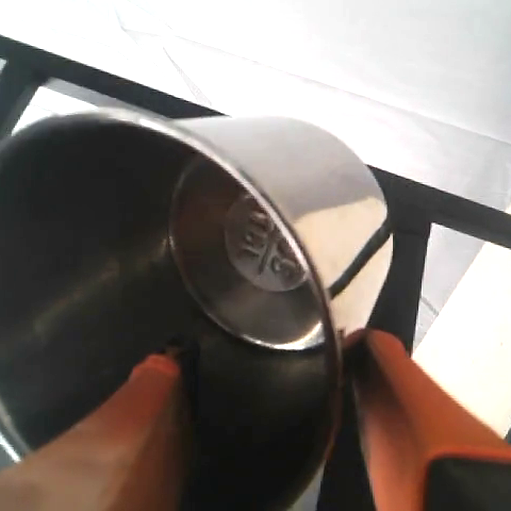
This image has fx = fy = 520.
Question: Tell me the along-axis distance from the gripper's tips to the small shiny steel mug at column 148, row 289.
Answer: 4.2 cm

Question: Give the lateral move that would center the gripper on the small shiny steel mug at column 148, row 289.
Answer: 4.0 cm left

